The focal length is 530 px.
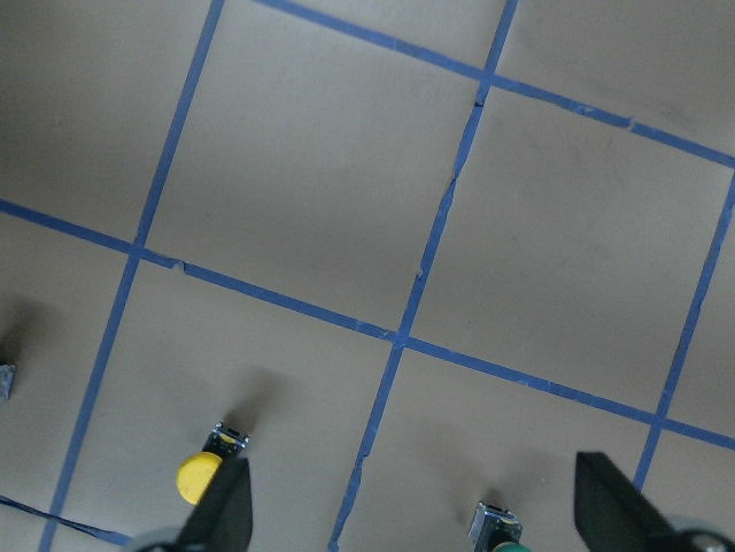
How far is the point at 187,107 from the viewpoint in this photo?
1.505ft

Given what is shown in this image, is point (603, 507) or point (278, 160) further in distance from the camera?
point (278, 160)

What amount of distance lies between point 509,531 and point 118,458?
1.097 feet

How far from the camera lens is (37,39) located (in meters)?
0.454

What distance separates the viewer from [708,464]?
0.469m

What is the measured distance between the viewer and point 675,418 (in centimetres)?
46.9

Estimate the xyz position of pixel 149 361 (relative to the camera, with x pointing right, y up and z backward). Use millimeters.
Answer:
(-190, -74, -461)

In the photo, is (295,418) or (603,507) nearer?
(603,507)

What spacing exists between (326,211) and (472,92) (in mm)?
163

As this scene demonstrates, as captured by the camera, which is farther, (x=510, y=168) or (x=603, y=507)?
(x=510, y=168)

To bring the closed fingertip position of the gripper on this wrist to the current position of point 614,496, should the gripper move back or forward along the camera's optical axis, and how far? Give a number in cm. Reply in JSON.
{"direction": "back", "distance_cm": 3.9}

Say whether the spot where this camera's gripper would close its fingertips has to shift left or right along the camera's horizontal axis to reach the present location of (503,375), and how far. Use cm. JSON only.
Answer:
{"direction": "right", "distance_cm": 10.5}

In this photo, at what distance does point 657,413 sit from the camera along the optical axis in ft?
1.537

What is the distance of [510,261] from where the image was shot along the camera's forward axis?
46.5cm

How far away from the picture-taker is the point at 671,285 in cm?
46.8

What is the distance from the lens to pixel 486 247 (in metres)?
0.465

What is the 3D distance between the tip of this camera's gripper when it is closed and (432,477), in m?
0.331

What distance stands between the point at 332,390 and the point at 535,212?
0.235m

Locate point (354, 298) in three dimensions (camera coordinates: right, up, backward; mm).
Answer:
(-14, -19, -463)

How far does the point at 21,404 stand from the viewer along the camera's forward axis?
45.9 centimetres

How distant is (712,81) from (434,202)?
0.268 meters

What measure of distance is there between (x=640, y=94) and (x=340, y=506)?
1.456ft

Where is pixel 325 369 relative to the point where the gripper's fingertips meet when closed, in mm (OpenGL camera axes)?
(-50, -23, -303)

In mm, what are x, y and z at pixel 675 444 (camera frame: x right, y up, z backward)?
(269, -148, -468)

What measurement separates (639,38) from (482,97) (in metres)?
0.147
